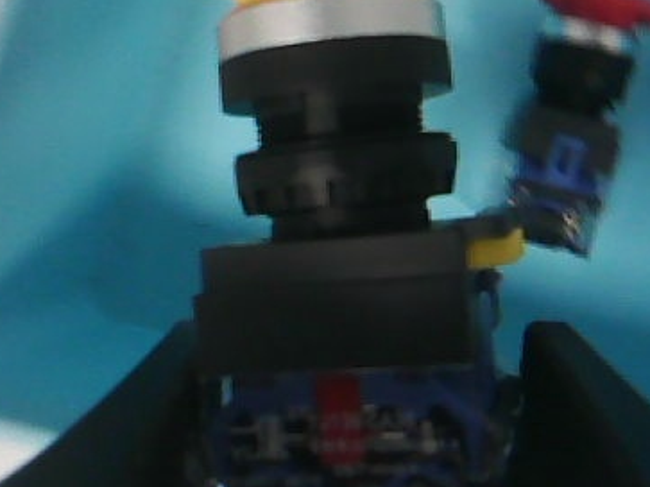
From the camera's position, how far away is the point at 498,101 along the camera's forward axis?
0.280m

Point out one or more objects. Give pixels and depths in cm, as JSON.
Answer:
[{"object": "yellow button", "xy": [323, 194], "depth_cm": 9.4}, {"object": "red button", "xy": [584, 115], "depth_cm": 24.5}]

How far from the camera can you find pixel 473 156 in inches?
11.07

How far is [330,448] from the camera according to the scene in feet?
0.312

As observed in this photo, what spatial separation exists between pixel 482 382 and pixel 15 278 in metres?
0.165

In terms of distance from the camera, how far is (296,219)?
9.8cm

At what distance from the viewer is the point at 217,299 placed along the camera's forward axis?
9.4cm

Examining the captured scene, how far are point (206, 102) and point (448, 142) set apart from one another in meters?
0.197

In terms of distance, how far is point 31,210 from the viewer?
227mm

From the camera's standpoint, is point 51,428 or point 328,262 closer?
point 328,262

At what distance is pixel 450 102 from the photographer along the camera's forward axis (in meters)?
0.281

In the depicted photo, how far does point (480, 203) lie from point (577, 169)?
43 mm

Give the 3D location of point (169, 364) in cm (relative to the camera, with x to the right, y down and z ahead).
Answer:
(-1.8, 1.4, 10.3)

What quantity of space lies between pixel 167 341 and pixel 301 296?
0.084 feet

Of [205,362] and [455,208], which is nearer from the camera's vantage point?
[205,362]

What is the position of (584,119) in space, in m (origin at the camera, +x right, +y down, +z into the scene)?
(0.073, -0.035, 0.243)

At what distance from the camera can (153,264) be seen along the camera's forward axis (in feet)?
0.937

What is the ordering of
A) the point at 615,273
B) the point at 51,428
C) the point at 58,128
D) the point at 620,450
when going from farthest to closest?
the point at 615,273 > the point at 58,128 > the point at 51,428 > the point at 620,450
